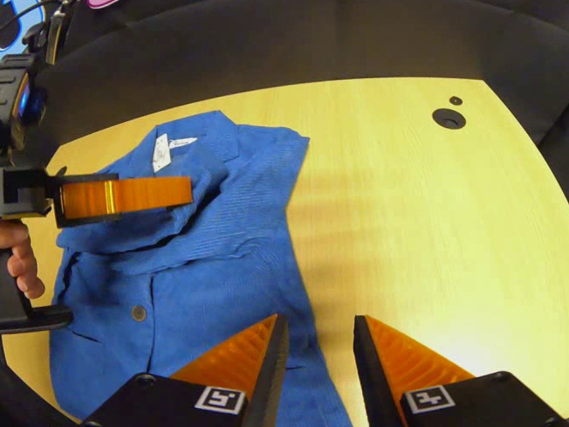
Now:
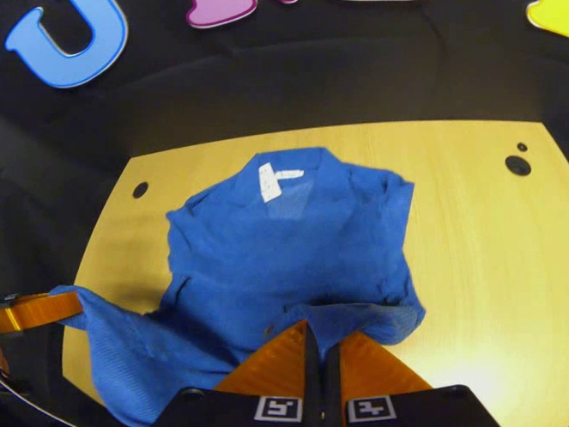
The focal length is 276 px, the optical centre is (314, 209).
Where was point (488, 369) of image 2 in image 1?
hidden
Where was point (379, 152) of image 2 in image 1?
[280, 111]
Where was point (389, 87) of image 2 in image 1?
[286, 41]
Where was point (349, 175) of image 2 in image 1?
[238, 135]
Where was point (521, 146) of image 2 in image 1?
[454, 100]
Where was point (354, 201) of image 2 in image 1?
[241, 161]
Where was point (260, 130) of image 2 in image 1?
[168, 104]
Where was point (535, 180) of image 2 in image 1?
[472, 134]
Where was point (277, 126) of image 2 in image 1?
[181, 98]
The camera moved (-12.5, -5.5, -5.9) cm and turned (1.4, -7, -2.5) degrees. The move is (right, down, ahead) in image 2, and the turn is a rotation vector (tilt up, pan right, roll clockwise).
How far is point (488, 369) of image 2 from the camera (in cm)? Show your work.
Same point in image 1: hidden, so can't triangulate
Depth by eye ≈ 25.0 cm
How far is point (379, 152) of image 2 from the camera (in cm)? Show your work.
Same point in image 1: (280, 111)
Lens distortion: too large to triangulate
Depth by eye ≈ 52.1 cm
